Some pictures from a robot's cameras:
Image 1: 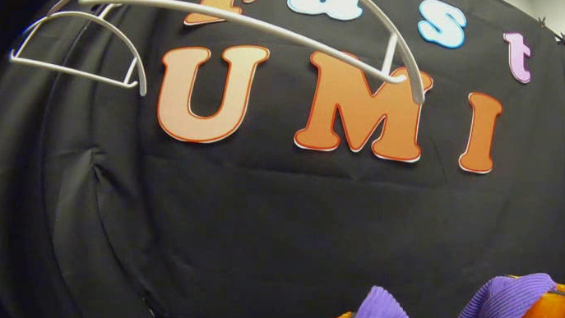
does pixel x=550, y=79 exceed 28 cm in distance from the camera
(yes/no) Yes.
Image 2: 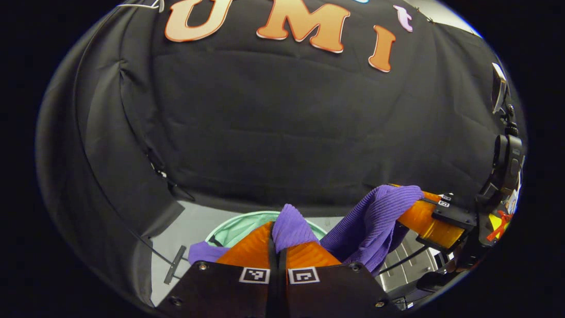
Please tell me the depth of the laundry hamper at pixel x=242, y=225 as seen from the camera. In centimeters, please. Approx. 40.1 cm.
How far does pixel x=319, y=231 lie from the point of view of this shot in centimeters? Approx. 40.8 cm.
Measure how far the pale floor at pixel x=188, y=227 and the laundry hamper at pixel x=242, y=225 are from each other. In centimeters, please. Approx. 48.5 cm.
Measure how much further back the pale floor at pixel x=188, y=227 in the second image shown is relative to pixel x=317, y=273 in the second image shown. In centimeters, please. Approx. 59.4 cm.
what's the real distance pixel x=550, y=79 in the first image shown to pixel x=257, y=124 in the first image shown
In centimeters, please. Approx. 106.8 cm.
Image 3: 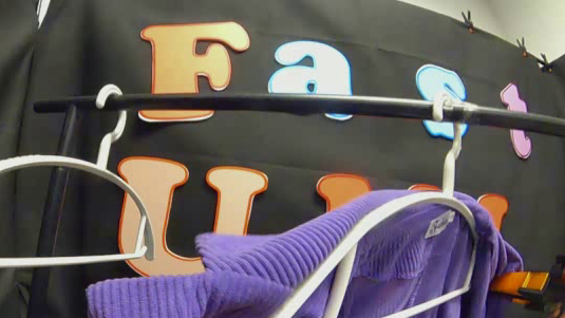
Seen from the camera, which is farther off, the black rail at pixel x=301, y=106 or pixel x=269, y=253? The black rail at pixel x=301, y=106.
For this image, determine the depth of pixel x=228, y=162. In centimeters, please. Approx. 71.9 cm.
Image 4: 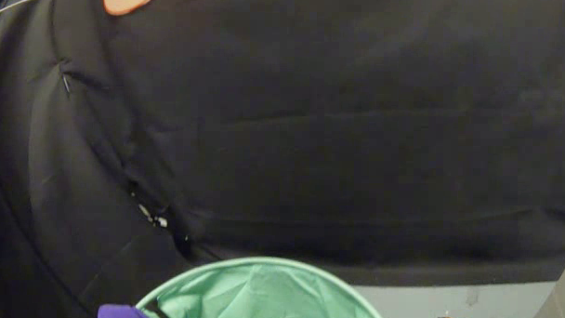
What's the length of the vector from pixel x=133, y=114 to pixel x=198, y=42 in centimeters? Approx. 32.5 cm.
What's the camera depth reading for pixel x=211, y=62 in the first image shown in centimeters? Approx. 67.3 cm.
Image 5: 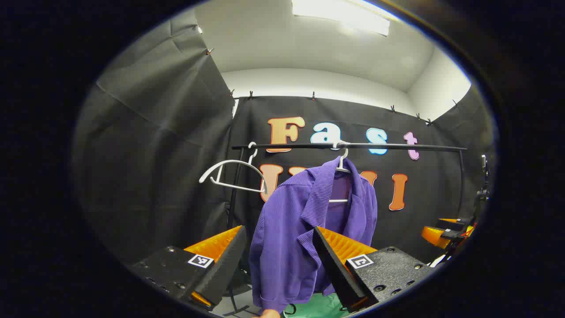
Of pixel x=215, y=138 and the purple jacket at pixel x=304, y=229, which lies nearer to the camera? The purple jacket at pixel x=304, y=229.
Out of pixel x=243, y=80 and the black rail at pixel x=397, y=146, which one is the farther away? Pixel x=243, y=80.
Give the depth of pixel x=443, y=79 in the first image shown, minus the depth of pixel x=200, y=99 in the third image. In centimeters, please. 34.6 cm.
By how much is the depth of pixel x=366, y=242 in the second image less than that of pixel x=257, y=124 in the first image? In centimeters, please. 52.5 cm.
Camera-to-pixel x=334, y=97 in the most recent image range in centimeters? Approx. 107.9 cm.
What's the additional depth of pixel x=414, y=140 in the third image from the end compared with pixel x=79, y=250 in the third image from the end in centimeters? Approx. 17.3 cm.
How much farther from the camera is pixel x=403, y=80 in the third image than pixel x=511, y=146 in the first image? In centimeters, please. 28.1 cm.
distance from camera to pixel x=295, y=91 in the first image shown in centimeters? Approx. 65.8 cm.
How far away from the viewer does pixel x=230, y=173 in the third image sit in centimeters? Approx. 71.2 cm.
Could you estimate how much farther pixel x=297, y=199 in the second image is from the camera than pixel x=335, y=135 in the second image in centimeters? Approx. 19.0 cm.
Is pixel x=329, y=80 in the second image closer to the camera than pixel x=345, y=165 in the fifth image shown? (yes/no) No.
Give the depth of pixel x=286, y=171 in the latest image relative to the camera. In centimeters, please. Approx. 89.6 cm.
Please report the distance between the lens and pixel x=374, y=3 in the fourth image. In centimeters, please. Approx. 54.9 cm.
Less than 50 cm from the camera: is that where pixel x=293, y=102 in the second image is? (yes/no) No.
